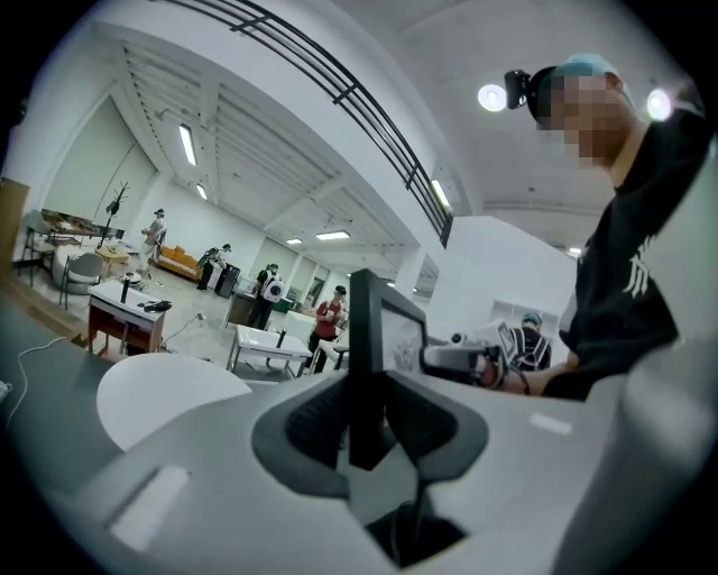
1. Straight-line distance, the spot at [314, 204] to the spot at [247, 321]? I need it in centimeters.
Just about 265.2 centimeters.
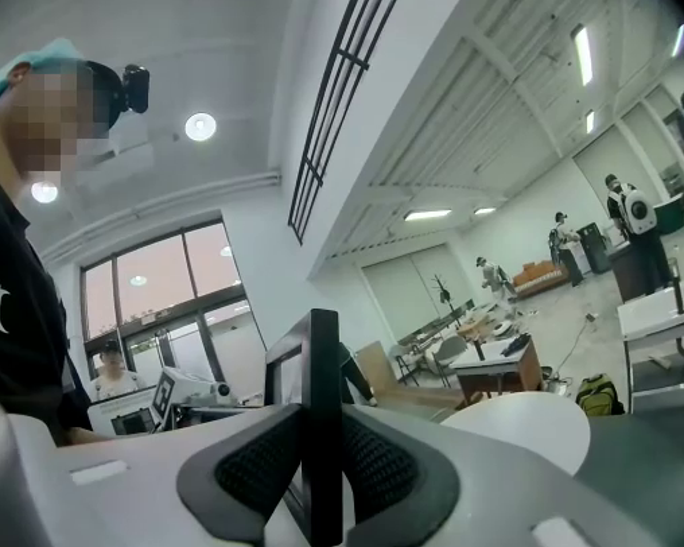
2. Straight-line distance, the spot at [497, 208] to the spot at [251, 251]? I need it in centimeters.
Just about 627.1 centimeters.
